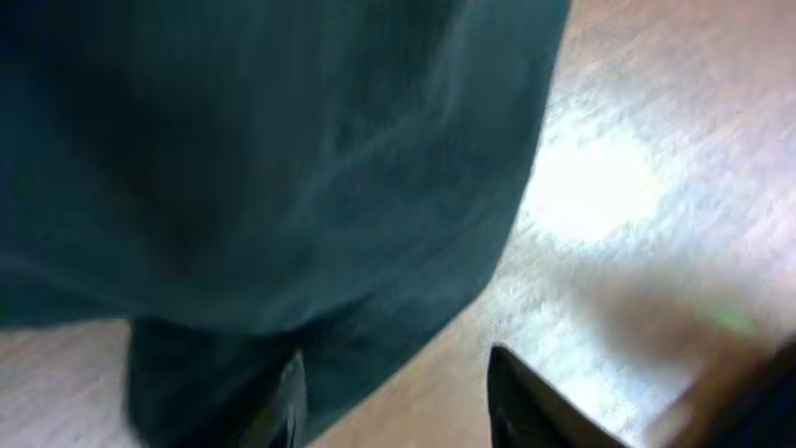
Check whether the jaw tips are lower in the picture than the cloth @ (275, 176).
Yes.
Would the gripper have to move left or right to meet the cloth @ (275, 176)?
Left.
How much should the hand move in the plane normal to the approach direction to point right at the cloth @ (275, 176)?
3 centimetres to the left / 3 centimetres up.
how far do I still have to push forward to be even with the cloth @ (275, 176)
4 centimetres.
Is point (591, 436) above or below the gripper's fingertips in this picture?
Below.
